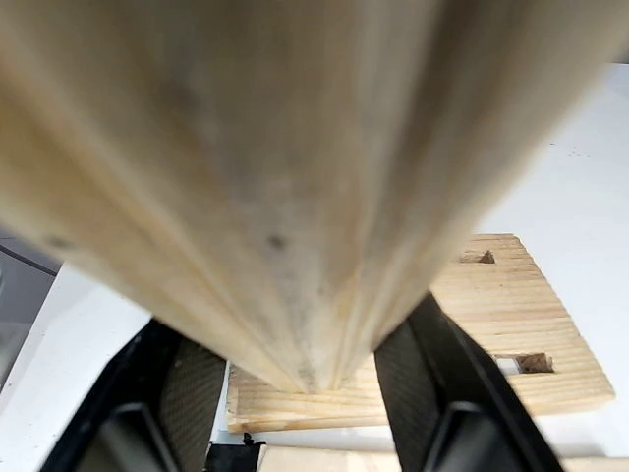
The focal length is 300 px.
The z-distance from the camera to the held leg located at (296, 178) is 4.3 cm.
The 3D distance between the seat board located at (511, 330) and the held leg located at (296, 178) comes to 18.6 cm.
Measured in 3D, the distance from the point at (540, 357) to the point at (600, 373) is 3.0 cm.
